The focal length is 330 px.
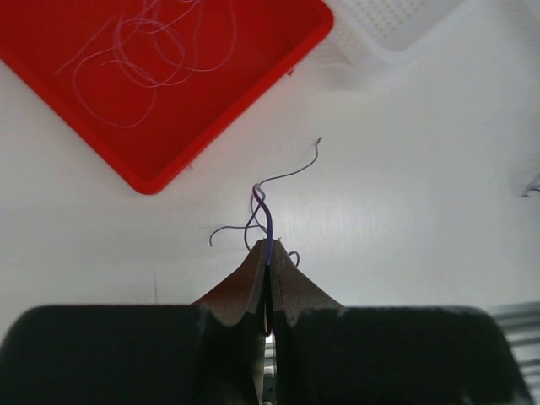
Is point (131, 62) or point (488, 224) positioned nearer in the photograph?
point (131, 62)

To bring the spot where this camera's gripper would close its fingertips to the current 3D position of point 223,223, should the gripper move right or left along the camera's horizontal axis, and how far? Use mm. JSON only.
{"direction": "left", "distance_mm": 45}

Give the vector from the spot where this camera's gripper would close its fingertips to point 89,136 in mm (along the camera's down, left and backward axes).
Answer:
(-92, 167, -180)

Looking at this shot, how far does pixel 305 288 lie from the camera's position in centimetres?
8.8

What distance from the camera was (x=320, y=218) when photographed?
43.1cm

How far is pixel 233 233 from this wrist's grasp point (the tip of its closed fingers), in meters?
0.27

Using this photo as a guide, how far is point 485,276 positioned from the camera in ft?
1.48

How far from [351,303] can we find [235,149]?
25.1 centimetres

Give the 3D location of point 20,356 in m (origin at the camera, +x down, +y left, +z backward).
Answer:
(0.013, 0.022, -0.030)

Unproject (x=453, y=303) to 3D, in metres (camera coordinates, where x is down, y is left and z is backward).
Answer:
(0.127, -0.268, -0.444)

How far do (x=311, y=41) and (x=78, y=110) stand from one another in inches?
11.25

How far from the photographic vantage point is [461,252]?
44.8cm

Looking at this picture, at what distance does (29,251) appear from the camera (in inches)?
15.50

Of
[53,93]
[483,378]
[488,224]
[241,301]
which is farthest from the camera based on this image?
[488,224]

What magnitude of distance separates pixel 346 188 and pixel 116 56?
335 millimetres

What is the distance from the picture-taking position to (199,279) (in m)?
0.41

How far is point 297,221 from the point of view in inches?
16.84

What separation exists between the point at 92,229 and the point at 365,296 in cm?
35.7

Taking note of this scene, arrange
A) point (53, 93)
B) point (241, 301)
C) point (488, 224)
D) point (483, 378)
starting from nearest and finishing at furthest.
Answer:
point (483, 378), point (241, 301), point (53, 93), point (488, 224)

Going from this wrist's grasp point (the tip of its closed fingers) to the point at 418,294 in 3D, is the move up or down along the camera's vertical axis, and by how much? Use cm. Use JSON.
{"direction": "down", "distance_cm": 9.7}

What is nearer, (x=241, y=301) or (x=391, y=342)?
(x=391, y=342)

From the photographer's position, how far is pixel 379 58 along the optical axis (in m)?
0.34

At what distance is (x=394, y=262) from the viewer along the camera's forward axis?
0.44 metres

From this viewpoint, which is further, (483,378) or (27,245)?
(27,245)

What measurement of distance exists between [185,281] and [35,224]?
0.19 meters

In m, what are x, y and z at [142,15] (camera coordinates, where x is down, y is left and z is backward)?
(-0.246, 0.146, -0.411)

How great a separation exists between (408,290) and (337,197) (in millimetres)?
161
